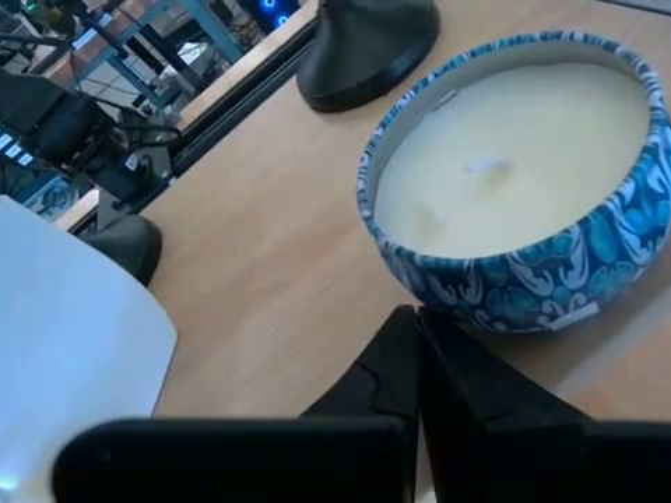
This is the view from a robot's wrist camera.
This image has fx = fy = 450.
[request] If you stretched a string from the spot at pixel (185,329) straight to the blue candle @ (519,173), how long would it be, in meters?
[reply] 0.128 meters
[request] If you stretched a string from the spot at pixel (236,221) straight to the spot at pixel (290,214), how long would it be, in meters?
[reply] 0.028 meters
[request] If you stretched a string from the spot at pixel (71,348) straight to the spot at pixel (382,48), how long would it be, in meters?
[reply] 0.146 meters
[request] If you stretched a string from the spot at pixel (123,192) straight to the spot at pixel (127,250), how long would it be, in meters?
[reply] 0.425 meters
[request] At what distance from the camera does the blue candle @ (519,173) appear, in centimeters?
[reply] 9.0 centimeters
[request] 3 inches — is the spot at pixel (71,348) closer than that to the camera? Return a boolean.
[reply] false
